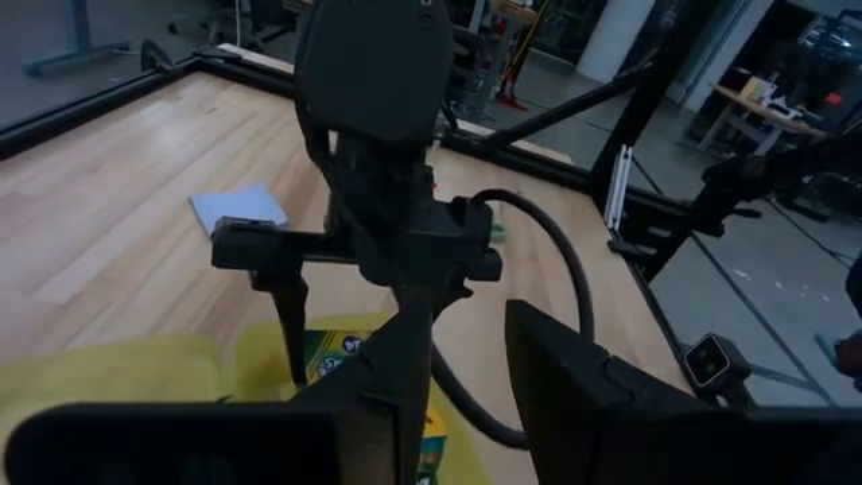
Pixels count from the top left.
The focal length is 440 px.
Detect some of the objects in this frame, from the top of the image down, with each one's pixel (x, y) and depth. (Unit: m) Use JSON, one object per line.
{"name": "wooden workbench", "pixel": [101, 240], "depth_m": 0.364}
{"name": "black camera", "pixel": [714, 363], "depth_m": 0.436}
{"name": "yellow cloth", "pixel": [259, 367], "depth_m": 0.316}
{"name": "yellow cloth", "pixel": [181, 367], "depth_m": 0.297}

